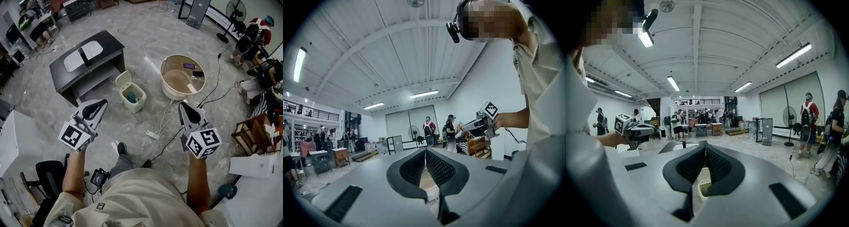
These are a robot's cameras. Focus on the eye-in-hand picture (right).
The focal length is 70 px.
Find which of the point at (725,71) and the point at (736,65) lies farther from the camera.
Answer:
The point at (725,71).
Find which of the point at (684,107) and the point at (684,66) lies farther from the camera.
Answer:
The point at (684,107).
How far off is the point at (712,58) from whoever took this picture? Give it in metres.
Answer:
Around 1.60 metres.
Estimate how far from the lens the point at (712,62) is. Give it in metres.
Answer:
Around 1.75 metres.
